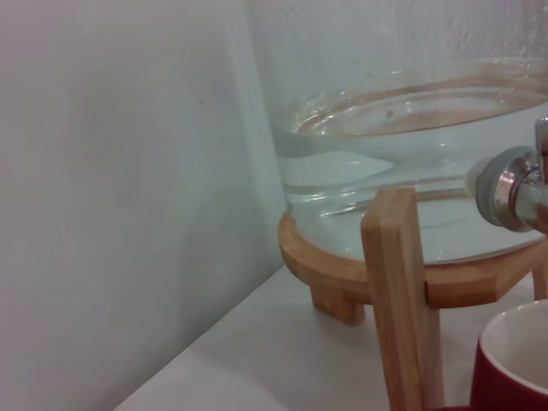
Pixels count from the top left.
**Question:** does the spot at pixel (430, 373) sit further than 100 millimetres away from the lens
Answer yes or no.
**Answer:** yes

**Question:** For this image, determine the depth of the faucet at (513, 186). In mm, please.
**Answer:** 198 millimetres

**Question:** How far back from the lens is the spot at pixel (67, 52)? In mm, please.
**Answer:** 293 millimetres

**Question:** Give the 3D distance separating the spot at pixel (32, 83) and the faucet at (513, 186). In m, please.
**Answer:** 0.239 metres

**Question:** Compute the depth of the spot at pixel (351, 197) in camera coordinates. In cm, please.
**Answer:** 24.8 centimetres

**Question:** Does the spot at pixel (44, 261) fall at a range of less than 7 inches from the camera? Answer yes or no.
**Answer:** no

